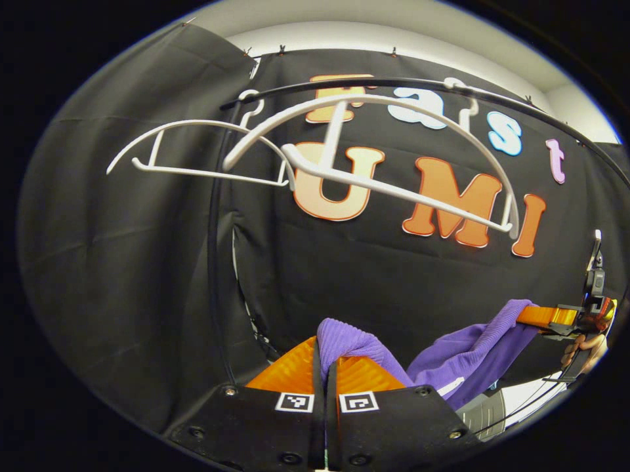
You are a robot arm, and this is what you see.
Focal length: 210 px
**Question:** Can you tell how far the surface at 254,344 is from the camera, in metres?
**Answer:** 0.902 m

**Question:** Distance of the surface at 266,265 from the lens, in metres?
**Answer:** 0.885 m

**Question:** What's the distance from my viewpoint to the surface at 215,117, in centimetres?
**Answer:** 62.0 cm

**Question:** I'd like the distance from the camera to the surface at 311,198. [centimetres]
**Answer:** 77.2 cm

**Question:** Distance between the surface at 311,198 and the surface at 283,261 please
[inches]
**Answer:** 12.4 in

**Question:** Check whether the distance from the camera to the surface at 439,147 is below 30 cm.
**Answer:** nope

